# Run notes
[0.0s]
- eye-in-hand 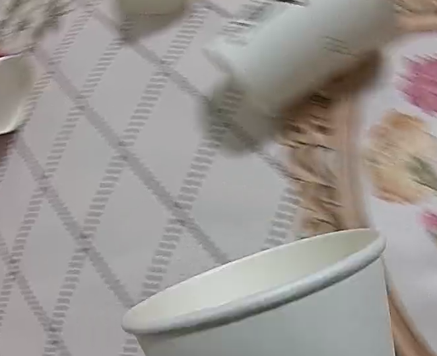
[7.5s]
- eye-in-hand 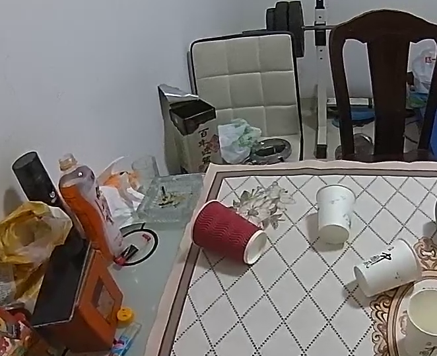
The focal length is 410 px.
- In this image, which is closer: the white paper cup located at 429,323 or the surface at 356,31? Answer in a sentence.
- Looking at the white paper cup located at 429,323 and the surface at 356,31, the camera sits closer to the white paper cup located at 429,323.
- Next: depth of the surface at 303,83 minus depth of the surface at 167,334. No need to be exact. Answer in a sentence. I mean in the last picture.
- The offset in depth of the surface at 303,83 relative to the surface at 167,334 is 1847 mm.
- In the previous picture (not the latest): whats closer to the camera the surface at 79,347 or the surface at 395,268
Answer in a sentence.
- Between the surface at 79,347 and the surface at 395,268, the lens is nearest to the surface at 395,268.
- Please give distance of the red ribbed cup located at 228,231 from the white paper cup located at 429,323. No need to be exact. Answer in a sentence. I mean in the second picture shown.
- The Euclidean distance from the red ribbed cup located at 228,231 to the white paper cup located at 429,323 measures 349 mm.
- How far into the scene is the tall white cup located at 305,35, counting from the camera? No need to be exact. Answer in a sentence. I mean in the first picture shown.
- The tall white cup located at 305,35 is at a depth of 189 mm.
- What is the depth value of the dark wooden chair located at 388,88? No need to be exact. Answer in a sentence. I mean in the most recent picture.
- The range from the camera to the dark wooden chair located at 388,88 is 1317 mm.
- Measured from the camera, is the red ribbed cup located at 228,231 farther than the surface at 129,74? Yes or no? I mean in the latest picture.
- No.
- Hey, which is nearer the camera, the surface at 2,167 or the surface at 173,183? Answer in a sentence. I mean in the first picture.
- Of the surface at 173,183 and the surface at 2,167, the one nearer the lens is the surface at 173,183.
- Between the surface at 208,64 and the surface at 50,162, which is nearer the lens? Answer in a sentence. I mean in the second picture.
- Between the surface at 50,162 and the surface at 208,64, the one that comes first in depth is the surface at 50,162.
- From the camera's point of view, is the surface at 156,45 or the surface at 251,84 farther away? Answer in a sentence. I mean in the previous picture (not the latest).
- Seen from the camera, of the surface at 251,84 and the surface at 156,45 the further one is the surface at 156,45.
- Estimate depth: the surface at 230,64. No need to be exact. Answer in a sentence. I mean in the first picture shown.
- The surface at 230,64 lies at roughly 196 mm from the camera.
